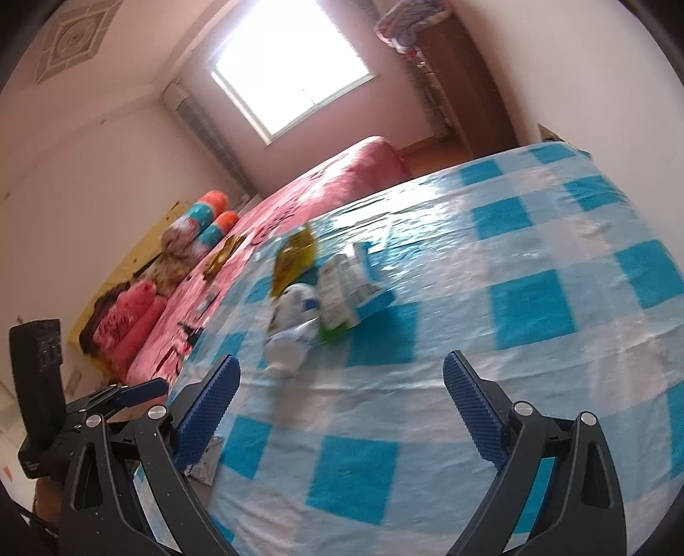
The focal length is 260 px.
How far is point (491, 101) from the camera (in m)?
1.012
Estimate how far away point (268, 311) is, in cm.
33.3
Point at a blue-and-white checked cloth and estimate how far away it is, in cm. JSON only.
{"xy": [516, 259], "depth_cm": 17.5}
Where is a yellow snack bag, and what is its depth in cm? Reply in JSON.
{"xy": [295, 257], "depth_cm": 32.3}
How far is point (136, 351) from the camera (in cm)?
133.6
